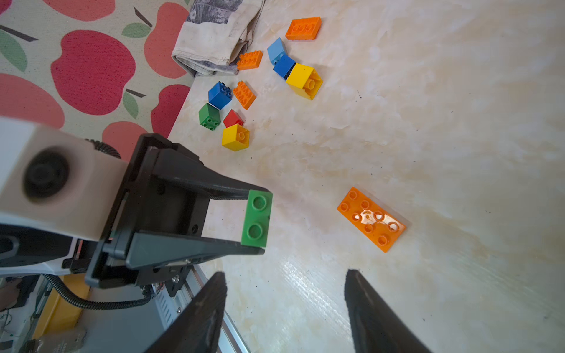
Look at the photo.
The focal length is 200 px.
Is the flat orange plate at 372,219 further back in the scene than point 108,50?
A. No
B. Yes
A
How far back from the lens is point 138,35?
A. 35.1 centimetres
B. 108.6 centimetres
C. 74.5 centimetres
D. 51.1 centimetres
D
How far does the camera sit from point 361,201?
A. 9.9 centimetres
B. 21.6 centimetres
B
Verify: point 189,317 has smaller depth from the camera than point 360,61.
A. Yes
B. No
A
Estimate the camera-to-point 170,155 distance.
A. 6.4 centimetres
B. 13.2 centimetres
B
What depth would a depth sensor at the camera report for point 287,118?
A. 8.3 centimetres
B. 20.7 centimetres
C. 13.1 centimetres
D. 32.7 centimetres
D
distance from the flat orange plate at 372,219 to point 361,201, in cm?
1.9 centimetres.
